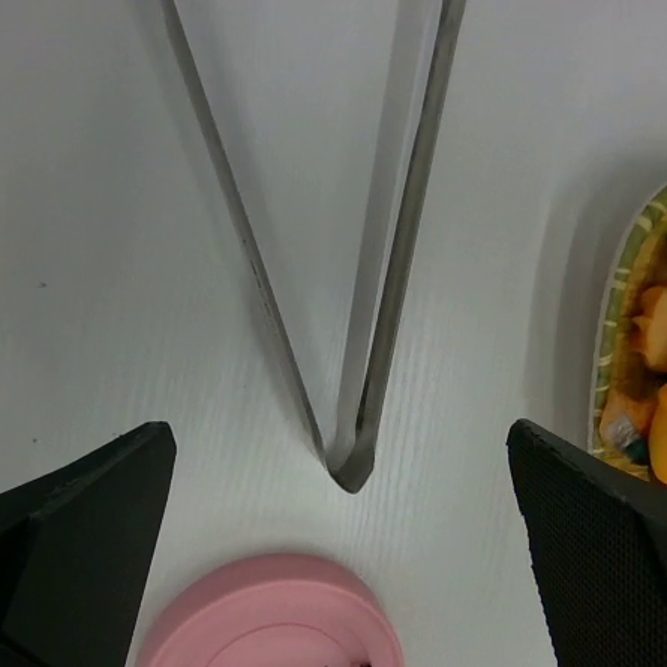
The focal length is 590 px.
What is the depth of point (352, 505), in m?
0.268
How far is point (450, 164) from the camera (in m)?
0.252
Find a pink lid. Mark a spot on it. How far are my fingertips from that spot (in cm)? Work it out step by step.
Where the fingertips would meet: pixel (335, 436), depth ≈ 14.9 cm
Pink lid: pixel (279, 637), depth ≈ 25.0 cm
Forward = object depth - fingertip depth = 25.0 - 14.9 = 10.1 cm
Right of the fingertips ≈ -2.3 cm
Down from the fingertips ≈ 10.0 cm
Distance = √(forward² + right² + down²) = √(10.1² + (-2.3)² + 10.0²) = 14.4 cm
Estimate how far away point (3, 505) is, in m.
0.092
